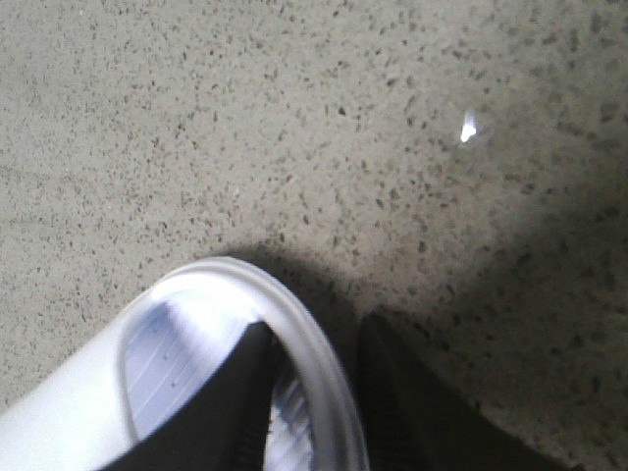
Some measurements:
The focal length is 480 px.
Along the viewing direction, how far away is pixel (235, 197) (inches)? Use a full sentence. Relative to the camera, pixel (235, 197) sits at a depth of 6.4 in.
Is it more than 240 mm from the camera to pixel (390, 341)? Nope
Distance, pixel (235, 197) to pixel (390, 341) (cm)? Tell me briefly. Straight-line distance, pixel (235, 197) to pixel (390, 341): 8.4 cm.
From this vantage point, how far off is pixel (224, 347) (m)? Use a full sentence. Measured from the camera, pixel (224, 347) is 0.135 m away.
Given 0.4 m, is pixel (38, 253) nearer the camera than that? Yep
